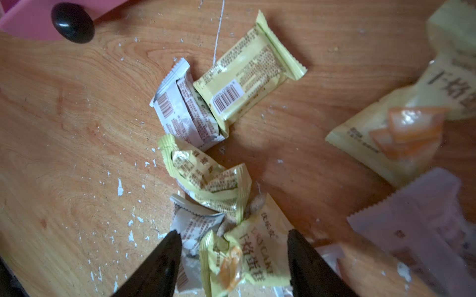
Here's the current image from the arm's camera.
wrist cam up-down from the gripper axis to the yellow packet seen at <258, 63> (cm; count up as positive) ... 8.3
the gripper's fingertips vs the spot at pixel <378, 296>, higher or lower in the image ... higher
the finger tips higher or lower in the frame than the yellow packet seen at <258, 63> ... lower
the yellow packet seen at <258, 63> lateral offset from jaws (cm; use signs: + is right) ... 1.8
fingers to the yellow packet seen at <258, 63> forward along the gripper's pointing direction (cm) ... 7.6
